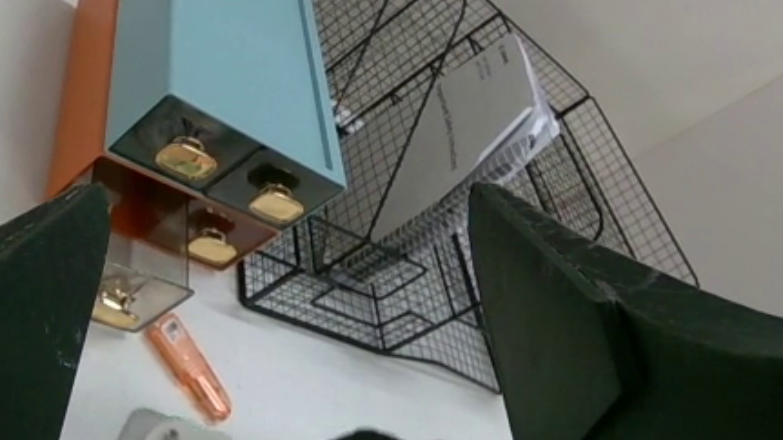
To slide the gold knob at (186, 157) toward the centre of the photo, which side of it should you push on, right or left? Left.
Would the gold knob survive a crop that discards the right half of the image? Yes.
